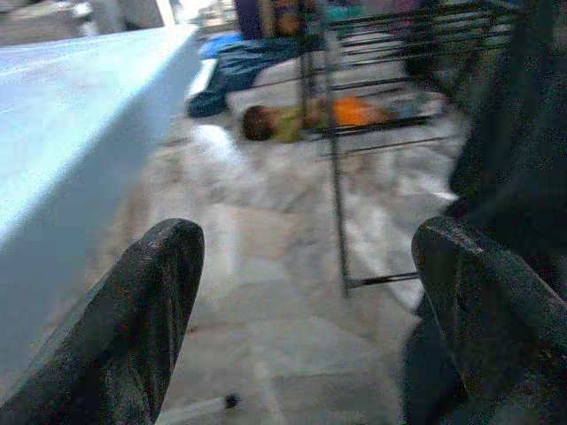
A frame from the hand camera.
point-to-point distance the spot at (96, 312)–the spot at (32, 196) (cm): 13.6
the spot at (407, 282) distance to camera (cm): 93.2
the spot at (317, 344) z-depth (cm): 85.0
